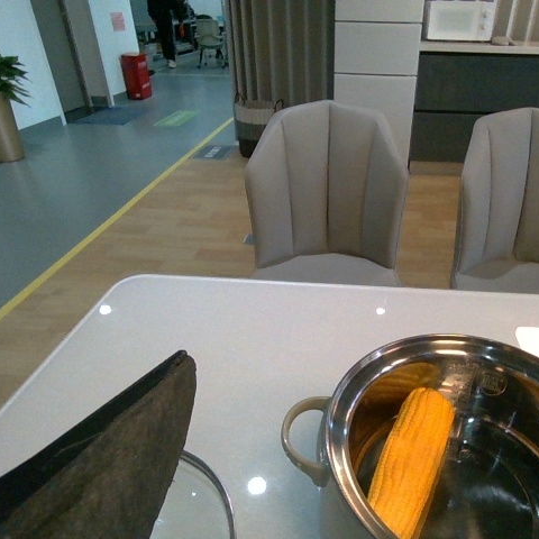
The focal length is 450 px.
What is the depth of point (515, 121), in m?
1.331
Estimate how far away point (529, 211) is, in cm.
141.1
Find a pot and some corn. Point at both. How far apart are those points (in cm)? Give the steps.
Pot: pixel (511, 482), depth ≈ 41.4 cm
Corn: pixel (407, 474), depth ≈ 36.5 cm
Difference in the image plane ≈ 10.9 cm
Depth difference = 41.4 − 36.5 = 4.9 cm
Straight-line distance = √(difference in the image plane² + depth difference²) = √(10.9² + 4.9²) = 12.0 cm
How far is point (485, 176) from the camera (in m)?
1.314
